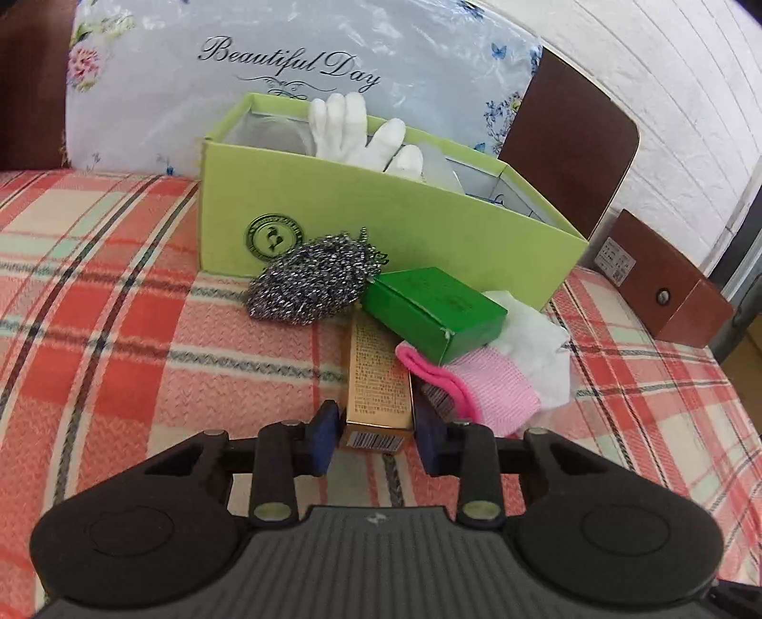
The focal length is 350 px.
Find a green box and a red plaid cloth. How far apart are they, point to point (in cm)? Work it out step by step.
Green box: pixel (443, 316), depth ≈ 16.7 cm
Red plaid cloth: pixel (128, 351), depth ≈ 15.1 cm
Gap in the image plane ≈ 16.2 cm
Depth gap = 16.7 - 15.1 = 1.6 cm
Total distance = √(gap in the image plane² + depth gap²) = √(16.2² + 1.6²) = 16.3 cm
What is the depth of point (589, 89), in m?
0.297
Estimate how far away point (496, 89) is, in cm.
29.5
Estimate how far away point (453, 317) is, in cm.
16.9
